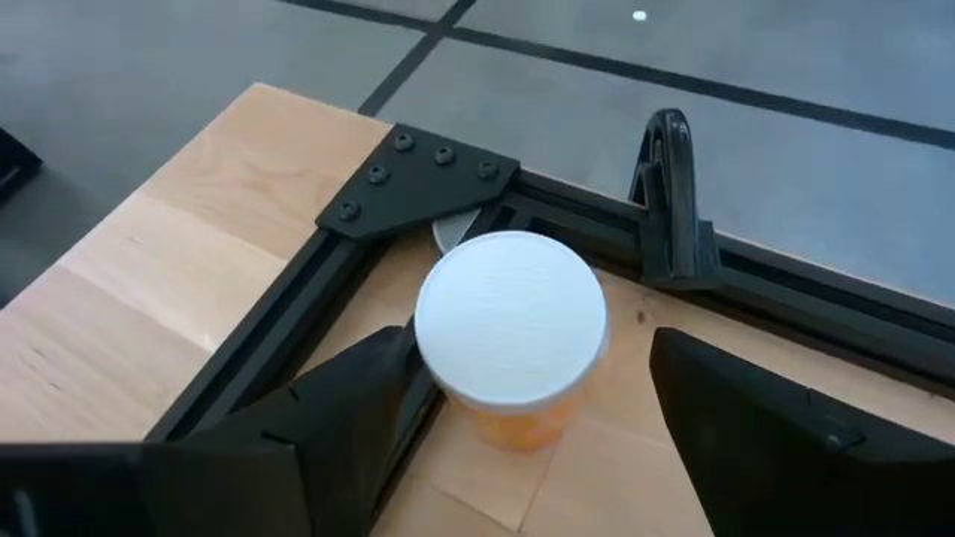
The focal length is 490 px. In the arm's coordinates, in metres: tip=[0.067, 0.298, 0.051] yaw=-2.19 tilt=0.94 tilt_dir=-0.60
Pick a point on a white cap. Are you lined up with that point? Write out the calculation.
White cap: pixel (511, 316)
Spot straight below the gripper: (526, 357)
Error right in the image: about -0.003 m
Error up in the image: about 0.011 m
Image right, in the arm's axes = (cos(yaw), sin(yaw)) = (cos(-2.19), sin(-2.19)) = (-0.580, -0.814)
Image up, in the arm's axes = (-sin(yaw), cos(yaw)) = (0.814, -0.580)
Move = error right * image right + error up * image up = -0.003 * (-0.580, -0.814) + 0.011 * (0.814, -0.580) = (0.011, -0.004) m
Target = tip + move = (0.067, 0.298) + (0.011, -0.004) = (0.078, 0.294) m
Distance to move = sqrt(0.011^2 + (-0.004)^2) = 0.012 m
Lined up (within 0.02 m)? 0.012 < 0.02, so yes
